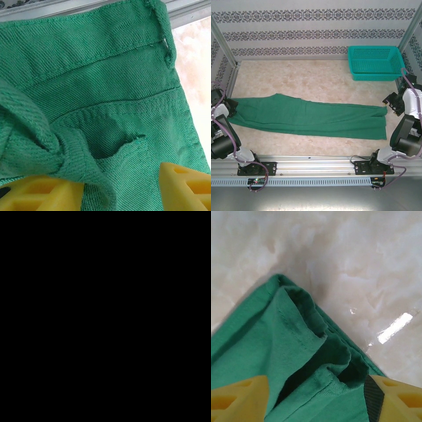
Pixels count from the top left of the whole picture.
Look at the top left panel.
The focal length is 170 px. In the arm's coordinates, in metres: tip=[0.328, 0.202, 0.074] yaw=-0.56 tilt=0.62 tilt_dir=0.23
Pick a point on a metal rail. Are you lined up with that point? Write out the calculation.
Metal rail: at (194, 11)
Where the gripper would land if it went straight down: (99, 152)
Gap right in the image ≈ 0.121 m
Gap up in the image ≈ 0.141 m
Image right, in the arm's axes = (cos(yaw), sin(yaw)) = (cos(-0.56), sin(-0.56)) = (0.847, -0.531)
Image up, in the arm's axes = (-sin(yaw), cos(yaw)) = (0.531, 0.847)
Move = gap right · image right + gap up · image up = 0.121 · (0.847, -0.531) + 0.141 · (0.531, 0.847) = (0.177, 0.055) m
Target = tip + move = (0.328, 0.202) + (0.177, 0.055) = (0.505, 0.257) m
Length of the move = √(0.177² + 0.055²) = 0.185 m
Lined up (within 0.02 m)? 0.185 ≥ 0.02, so no
